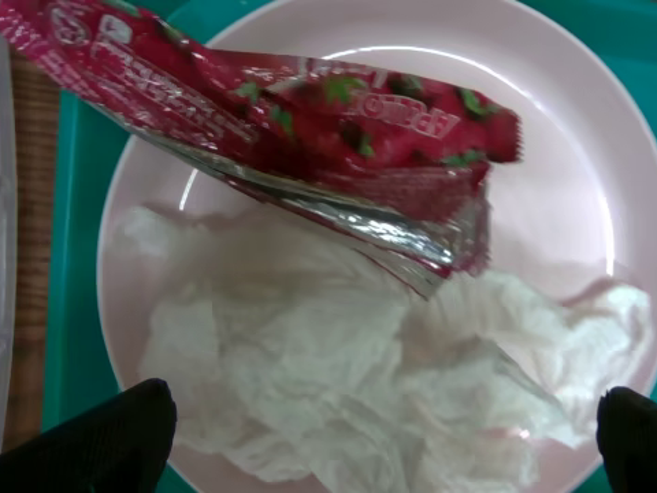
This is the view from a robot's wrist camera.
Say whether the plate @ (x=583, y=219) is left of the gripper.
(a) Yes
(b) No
(b)
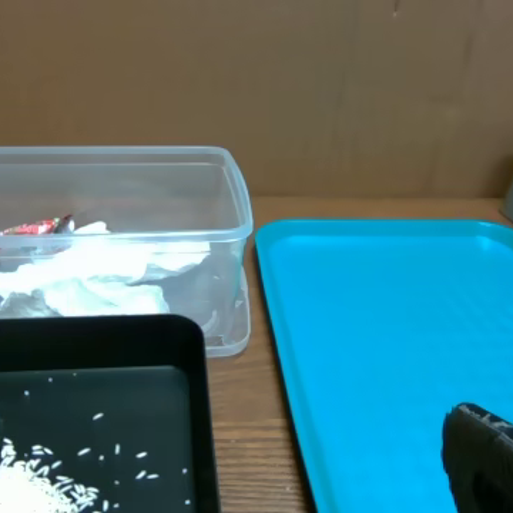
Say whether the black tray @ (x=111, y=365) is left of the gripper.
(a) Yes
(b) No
(a)
